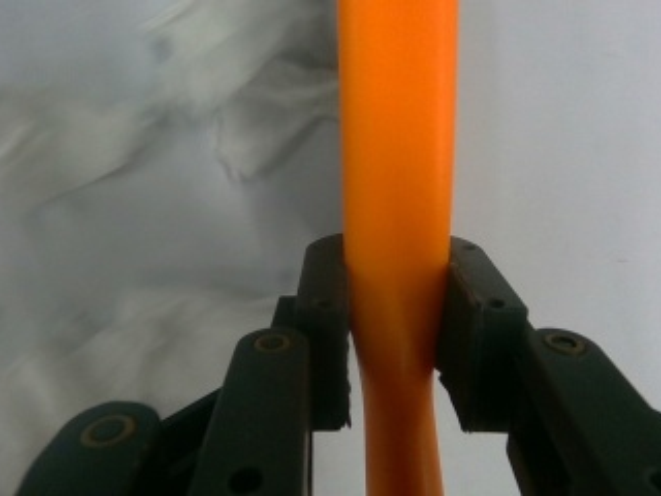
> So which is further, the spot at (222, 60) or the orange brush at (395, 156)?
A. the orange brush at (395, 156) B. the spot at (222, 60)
B.
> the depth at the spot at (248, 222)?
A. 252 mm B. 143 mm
B.
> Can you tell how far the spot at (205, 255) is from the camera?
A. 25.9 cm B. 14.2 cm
B.
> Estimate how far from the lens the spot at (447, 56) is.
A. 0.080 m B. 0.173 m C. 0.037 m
A.
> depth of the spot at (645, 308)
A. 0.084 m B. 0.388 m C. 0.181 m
C.
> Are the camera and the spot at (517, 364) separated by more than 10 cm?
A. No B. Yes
A.
